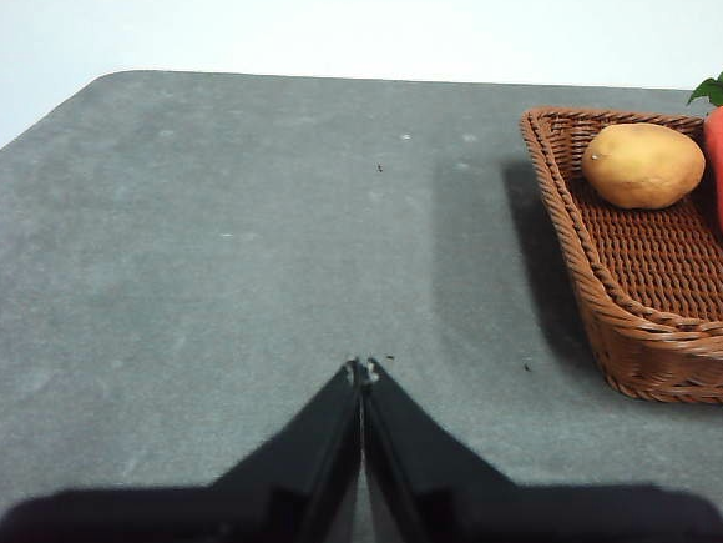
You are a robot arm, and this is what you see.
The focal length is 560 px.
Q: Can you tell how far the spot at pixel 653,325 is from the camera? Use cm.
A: 23.6
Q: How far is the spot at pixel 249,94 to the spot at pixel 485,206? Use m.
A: 0.349
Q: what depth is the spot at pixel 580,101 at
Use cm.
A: 66.8
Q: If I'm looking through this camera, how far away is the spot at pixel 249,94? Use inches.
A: 25.9
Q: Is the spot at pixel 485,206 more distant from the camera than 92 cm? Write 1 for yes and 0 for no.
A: 0
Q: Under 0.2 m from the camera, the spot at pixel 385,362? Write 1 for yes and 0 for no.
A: 0
